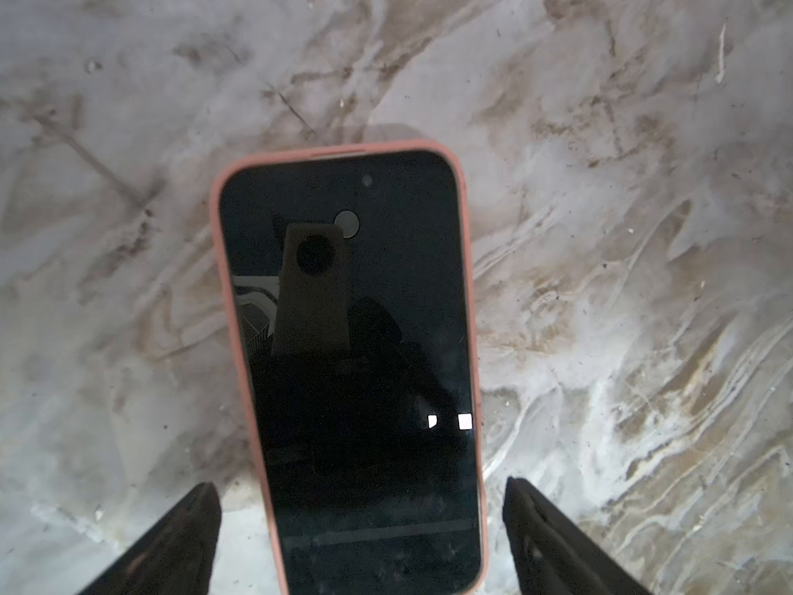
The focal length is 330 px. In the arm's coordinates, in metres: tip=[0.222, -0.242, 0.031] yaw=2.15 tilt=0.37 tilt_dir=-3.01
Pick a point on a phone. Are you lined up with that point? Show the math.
Phone: pixel (341, 232)
Where the gripper would land: (351, 469)
Offset right in the image ≈ -0.003 m
Offset up in the image ≈ 0.072 m
Image right, in the arm's axes = (cos(yaw), sin(yaw)) = (cos(2.15), sin(2.15)) = (-0.547, 0.837)
Image up, in the arm's axes = (-sin(yaw), cos(yaw)) = (-0.837, -0.547)
Move = offset right × image right + offset up × image up = -0.003 × (-0.547, 0.837) + 0.072 × (-0.837, -0.547) = (-0.059, -0.042) m
New position = tip + move = (0.222, -0.242) + (-0.059, -0.042) = (0.163, -0.284) m
Length of the move = √((-0.059)² + (-0.042)²) = 0.072 m
Lined up (within 0.02 m)? 0.072 ≥ 0.02, so no
